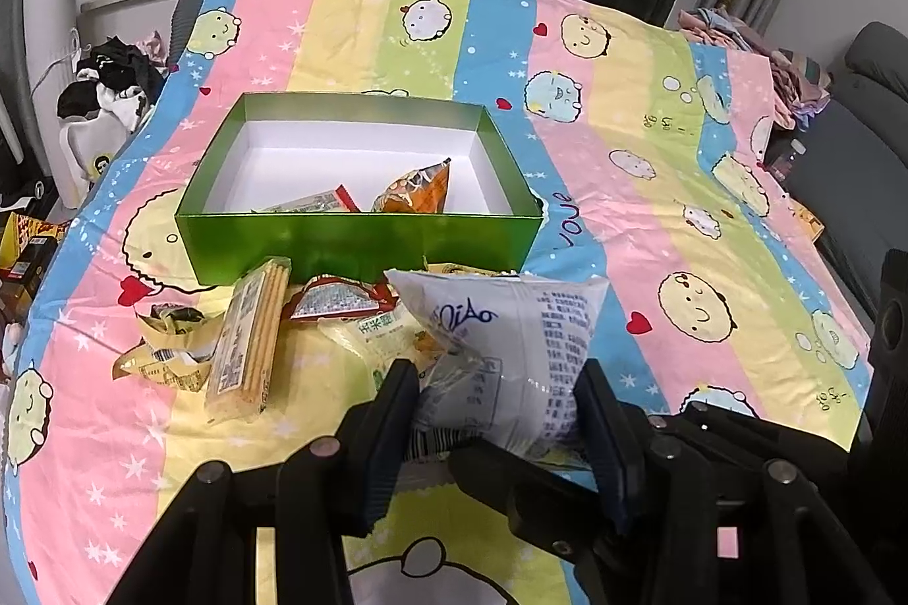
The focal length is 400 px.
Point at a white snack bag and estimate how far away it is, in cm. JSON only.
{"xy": [519, 339], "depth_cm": 10.1}
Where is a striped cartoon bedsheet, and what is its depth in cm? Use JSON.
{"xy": [664, 135], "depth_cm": 68.2}
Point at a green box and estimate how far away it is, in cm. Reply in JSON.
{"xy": [362, 240], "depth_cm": 26.7}
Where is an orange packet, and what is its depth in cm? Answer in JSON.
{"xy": [415, 188], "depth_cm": 30.5}
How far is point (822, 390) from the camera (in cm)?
35.4
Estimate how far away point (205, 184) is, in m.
0.253
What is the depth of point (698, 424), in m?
0.124
